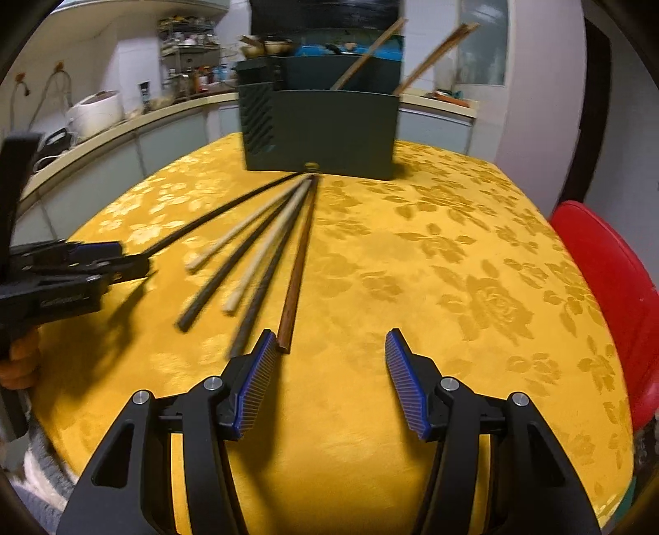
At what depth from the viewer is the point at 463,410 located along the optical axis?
0.06 m

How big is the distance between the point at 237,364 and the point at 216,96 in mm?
1256

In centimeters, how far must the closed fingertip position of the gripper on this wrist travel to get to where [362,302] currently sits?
4.0

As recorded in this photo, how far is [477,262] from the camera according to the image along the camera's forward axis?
0.19m

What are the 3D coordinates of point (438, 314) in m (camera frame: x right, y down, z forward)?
(0.071, 0.027, 0.151)

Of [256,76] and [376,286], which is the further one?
[256,76]

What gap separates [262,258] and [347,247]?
0.217 feet

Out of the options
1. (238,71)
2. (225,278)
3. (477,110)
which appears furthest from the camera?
(477,110)

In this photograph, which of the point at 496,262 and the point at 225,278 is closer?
the point at 225,278

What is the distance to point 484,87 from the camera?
0.62 metres

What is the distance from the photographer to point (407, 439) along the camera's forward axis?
96 mm

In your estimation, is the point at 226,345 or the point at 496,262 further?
the point at 496,262

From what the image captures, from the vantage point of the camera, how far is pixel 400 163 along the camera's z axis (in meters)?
0.37

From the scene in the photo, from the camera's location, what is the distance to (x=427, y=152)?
0.45 m

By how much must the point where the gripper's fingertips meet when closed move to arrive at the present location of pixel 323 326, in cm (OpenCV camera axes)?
(-0.4, -0.6, 1.5)

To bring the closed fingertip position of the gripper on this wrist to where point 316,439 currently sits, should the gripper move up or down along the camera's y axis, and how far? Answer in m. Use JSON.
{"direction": "down", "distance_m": 0.038}

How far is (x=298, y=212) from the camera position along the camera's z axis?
0.24 m

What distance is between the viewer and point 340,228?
219 mm

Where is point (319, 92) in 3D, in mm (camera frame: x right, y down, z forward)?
(-11, -211, 242)

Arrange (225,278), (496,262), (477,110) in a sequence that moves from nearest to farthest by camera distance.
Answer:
(225,278)
(496,262)
(477,110)

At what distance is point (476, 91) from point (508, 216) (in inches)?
34.96

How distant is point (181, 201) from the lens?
0.26 m

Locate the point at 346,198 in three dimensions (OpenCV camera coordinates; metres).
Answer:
(0.019, -0.080, 0.264)

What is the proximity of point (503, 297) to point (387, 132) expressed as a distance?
22.2cm

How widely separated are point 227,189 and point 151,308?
187 mm

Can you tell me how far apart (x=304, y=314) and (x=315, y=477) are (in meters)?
0.09

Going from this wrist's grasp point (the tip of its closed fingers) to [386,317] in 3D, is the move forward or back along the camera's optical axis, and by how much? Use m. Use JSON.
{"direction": "forward", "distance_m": 0.020}
